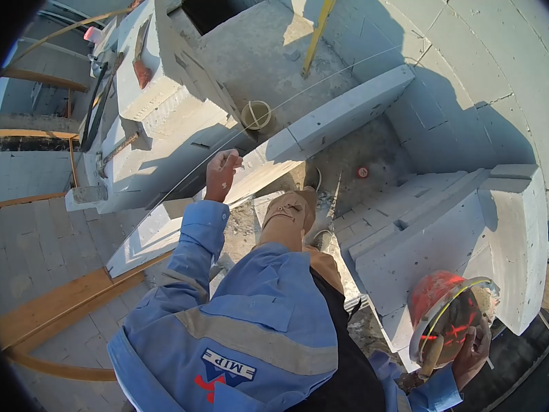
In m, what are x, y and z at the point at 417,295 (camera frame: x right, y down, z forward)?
(0.370, 0.234, 0.421)

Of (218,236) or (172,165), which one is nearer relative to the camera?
(218,236)

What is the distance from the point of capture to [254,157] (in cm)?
77.4

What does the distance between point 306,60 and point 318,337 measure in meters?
1.367

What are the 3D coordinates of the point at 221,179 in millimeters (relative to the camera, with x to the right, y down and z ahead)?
(-124, -63, 480)

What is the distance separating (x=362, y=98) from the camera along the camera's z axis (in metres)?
0.672

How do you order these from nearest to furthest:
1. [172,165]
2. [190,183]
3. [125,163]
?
[125,163] < [172,165] < [190,183]

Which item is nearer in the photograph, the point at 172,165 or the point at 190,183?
the point at 172,165

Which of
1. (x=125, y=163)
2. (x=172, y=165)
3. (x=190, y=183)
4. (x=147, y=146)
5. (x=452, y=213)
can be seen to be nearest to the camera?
(x=452, y=213)

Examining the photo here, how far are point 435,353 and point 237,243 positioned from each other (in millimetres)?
1317

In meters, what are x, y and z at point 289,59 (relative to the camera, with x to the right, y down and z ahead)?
(0.087, -1.054, 1.240)

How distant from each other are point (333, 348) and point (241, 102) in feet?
4.767

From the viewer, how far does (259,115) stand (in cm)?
111.1

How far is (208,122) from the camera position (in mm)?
754

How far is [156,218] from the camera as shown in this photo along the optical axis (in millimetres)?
672

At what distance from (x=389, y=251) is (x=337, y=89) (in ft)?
3.816

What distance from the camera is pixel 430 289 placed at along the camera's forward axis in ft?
1.265

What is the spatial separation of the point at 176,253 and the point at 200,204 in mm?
122

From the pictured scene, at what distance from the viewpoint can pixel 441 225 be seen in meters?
0.439

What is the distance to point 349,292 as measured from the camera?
1316 mm

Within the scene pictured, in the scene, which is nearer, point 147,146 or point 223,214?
point 223,214

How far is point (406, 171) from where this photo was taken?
3.751 feet

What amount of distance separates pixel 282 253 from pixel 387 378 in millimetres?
412
